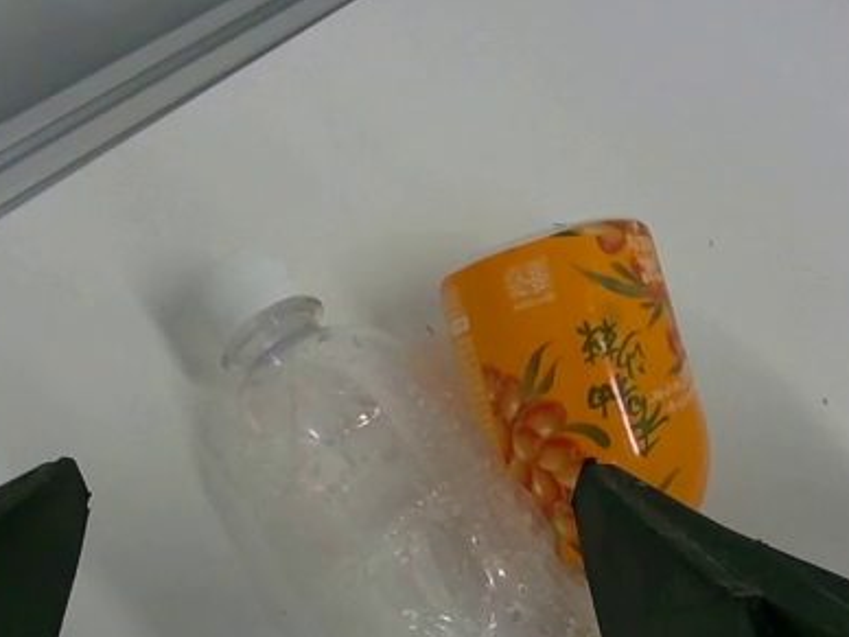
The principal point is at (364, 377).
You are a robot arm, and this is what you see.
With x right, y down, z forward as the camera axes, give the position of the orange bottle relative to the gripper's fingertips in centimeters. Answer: (5.9, -3.0, 7.5)
